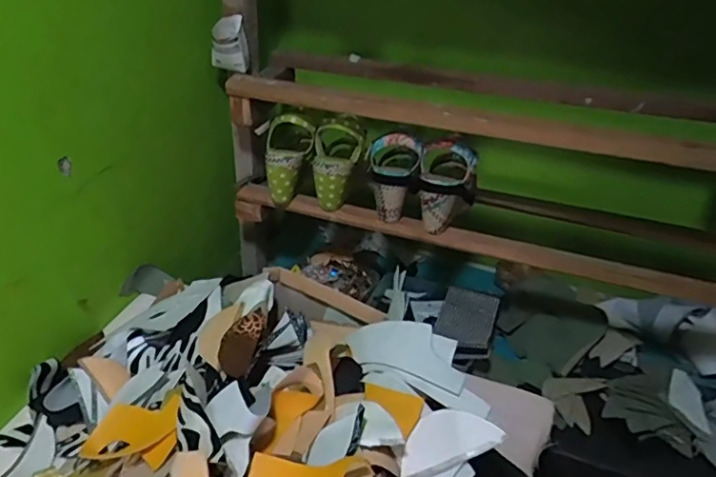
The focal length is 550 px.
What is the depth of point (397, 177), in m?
0.821
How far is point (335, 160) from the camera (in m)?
0.844
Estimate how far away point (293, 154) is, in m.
0.862
